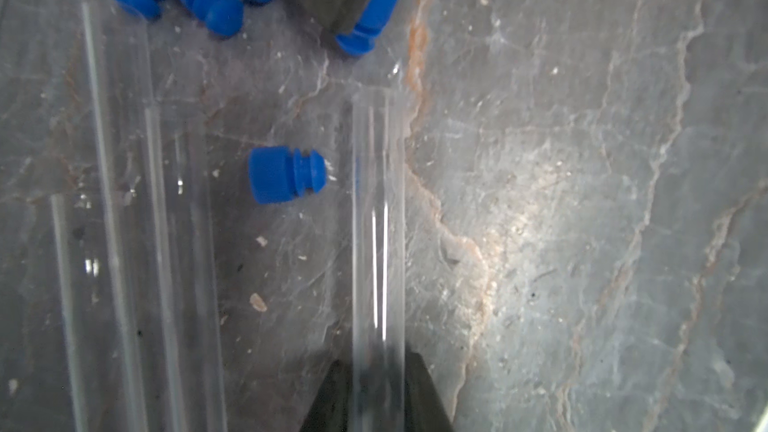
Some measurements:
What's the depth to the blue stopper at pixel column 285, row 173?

The camera is 84 mm from the blue stopper at pixel column 285, row 173.

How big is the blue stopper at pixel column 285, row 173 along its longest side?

Probably 22 mm.

